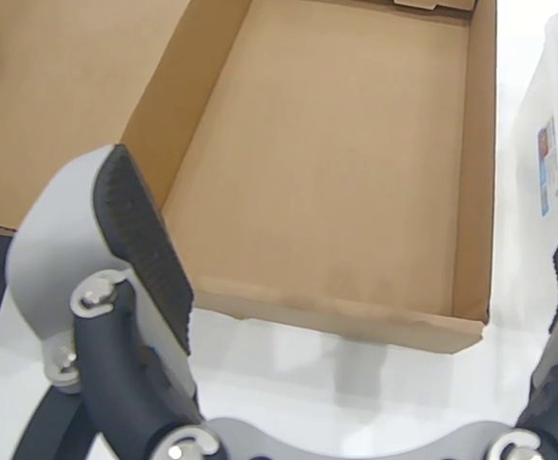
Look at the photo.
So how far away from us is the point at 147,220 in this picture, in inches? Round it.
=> It's about 4 inches away.
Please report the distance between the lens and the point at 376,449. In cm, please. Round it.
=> Approximately 27 centimeters.
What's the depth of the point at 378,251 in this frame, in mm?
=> 304 millimeters.
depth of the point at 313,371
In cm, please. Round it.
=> Close to 28 centimeters.
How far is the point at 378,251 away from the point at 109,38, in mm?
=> I get 235 millimeters.
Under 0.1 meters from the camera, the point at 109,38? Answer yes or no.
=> no
